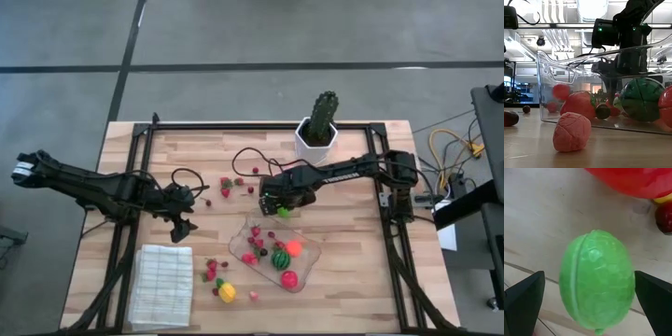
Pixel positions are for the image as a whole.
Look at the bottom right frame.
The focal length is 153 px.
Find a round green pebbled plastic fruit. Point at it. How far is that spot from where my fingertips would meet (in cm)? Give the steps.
Where the fingertips would meet: pixel (593, 276), depth ~ 10.9 cm
Round green pebbled plastic fruit: pixel (597, 281), depth ~ 8.4 cm
Forward = object depth - fingertip depth = 8.4 - 10.9 = -2.5 cm
Right of the fingertips ~ -0.1 cm
Down from the fingertips ~ -0.1 cm
Distance = sqrt(forward**2 + right**2 + down**2) = sqrt((-2.5)**2 + (-0.1)**2 + (-0.1)**2) = 2.5 cm
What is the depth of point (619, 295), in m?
0.09
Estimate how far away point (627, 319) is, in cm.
13.7
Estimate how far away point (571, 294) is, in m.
0.09
